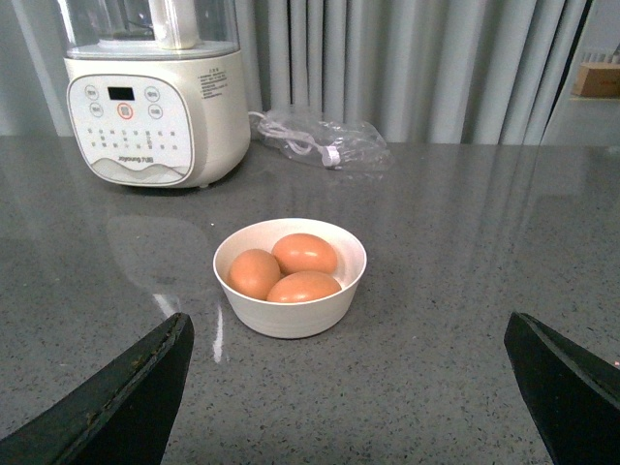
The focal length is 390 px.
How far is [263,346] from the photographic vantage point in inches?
11.21

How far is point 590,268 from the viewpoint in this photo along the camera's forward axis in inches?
14.45

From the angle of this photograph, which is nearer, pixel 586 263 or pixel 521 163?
pixel 586 263

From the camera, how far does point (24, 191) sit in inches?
20.86

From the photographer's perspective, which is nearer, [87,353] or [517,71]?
[87,353]

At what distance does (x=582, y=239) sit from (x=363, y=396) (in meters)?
0.324

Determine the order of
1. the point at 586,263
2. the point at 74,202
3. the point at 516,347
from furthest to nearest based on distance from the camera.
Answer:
the point at 74,202 > the point at 586,263 > the point at 516,347

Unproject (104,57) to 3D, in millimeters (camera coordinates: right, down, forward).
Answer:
(-230, -200, 425)

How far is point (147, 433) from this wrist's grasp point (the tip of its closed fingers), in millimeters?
50

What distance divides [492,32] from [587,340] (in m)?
0.547

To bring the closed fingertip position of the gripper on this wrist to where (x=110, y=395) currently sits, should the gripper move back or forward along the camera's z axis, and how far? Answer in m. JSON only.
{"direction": "back", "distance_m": 0.031}

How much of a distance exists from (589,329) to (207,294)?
1.018 feet

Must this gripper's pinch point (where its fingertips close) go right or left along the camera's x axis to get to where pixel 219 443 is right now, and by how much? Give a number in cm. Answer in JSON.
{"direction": "left", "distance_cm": 6.1}

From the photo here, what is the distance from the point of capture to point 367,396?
0.247 m

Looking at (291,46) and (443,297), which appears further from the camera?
(291,46)

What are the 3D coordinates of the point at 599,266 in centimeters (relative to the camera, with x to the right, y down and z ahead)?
(27.9, 2.9, 37.0)

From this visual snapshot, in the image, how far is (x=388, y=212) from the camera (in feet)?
1.549

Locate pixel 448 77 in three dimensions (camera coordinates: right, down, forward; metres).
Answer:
(0.240, -0.279, 0.670)

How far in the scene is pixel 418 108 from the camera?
0.712m

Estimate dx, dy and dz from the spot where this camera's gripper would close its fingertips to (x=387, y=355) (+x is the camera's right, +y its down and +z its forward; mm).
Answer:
(47, 62, 176)

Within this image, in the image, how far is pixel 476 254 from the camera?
15.33 inches

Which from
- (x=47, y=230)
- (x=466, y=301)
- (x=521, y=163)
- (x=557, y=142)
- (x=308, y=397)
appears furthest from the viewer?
(x=557, y=142)

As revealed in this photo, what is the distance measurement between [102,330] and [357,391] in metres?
0.201

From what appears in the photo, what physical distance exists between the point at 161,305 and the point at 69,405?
0.270 m

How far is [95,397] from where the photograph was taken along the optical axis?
0.069 m

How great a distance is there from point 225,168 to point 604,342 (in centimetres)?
44.4

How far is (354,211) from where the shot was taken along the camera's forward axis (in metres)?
0.473
